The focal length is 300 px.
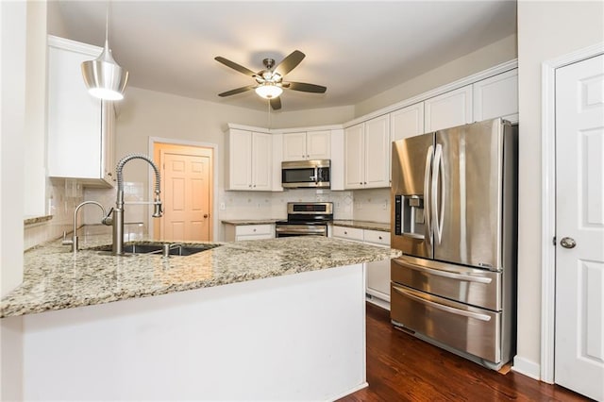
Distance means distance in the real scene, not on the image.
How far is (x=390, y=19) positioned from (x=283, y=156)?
7.83 ft

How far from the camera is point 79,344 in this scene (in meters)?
1.01

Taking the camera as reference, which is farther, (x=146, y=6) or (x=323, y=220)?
(x=323, y=220)

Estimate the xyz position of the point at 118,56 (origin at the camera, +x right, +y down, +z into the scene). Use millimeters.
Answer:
(-1842, -1454, 2984)

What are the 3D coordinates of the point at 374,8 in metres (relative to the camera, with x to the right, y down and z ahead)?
(0.55, -1.47, 2.27)

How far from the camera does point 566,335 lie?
1.80 meters

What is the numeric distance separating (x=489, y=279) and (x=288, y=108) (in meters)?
3.58

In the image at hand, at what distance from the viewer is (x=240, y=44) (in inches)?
109

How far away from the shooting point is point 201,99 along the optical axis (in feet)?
13.8

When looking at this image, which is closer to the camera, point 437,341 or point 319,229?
point 437,341

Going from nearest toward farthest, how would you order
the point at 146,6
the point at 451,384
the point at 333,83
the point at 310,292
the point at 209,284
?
the point at 209,284, the point at 310,292, the point at 451,384, the point at 146,6, the point at 333,83

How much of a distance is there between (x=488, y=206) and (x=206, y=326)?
1.90 meters

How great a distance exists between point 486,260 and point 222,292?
1778 mm

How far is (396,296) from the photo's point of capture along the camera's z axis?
2.66m

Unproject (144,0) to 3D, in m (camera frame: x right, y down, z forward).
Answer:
(-1.15, -1.46, 2.17)

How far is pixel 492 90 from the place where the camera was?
8.13ft

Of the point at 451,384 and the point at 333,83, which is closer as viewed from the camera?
the point at 451,384

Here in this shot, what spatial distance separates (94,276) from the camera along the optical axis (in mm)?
1020

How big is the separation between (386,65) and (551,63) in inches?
63.7

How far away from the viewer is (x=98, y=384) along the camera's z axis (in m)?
1.04

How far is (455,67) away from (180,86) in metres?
3.19

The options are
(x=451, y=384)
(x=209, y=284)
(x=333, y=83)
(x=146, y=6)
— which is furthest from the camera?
(x=333, y=83)

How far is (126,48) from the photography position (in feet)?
9.29
